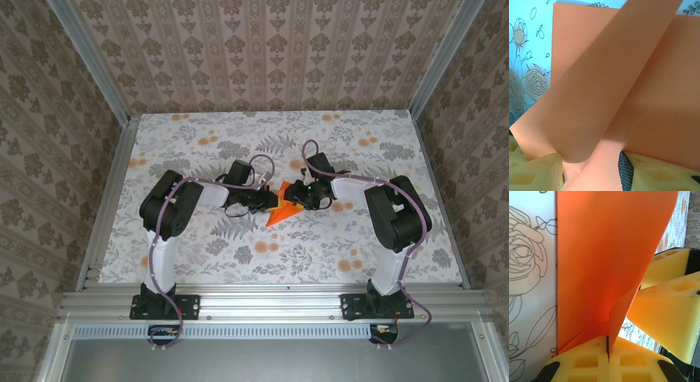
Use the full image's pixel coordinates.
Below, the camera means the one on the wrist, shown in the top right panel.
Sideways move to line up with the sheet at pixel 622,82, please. Right 1.3 cm
